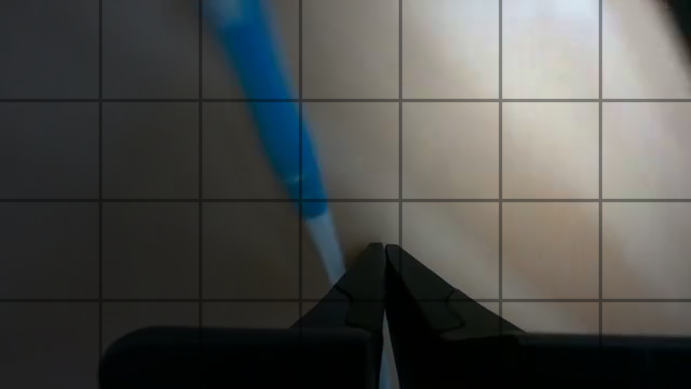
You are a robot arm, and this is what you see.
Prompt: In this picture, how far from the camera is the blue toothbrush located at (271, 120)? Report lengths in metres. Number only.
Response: 0.087

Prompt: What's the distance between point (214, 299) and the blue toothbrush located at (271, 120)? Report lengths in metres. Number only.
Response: 0.047

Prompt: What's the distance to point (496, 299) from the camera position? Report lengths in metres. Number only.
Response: 0.130

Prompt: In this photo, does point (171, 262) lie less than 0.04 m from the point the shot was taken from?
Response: no

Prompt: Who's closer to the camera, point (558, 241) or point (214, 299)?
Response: point (214, 299)

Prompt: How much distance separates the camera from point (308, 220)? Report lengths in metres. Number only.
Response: 0.095

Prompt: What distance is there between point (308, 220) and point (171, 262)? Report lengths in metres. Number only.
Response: 0.035

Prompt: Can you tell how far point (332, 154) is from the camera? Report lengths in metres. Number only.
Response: 0.095

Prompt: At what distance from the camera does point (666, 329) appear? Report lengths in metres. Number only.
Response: 0.185

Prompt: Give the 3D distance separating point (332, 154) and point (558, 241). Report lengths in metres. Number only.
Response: 0.101

